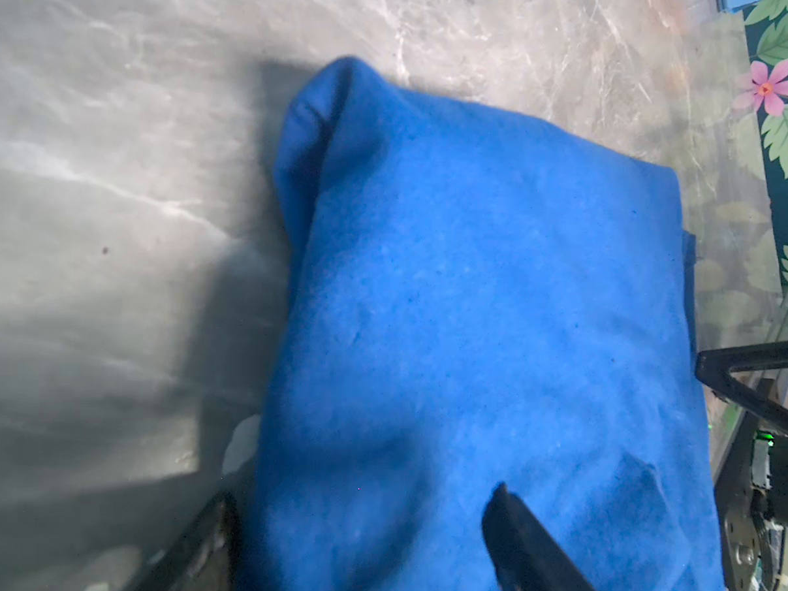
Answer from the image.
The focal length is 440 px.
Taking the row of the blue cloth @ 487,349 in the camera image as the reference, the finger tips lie below it.
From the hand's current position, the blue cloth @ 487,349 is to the right.
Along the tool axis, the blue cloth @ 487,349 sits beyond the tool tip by 4 cm.
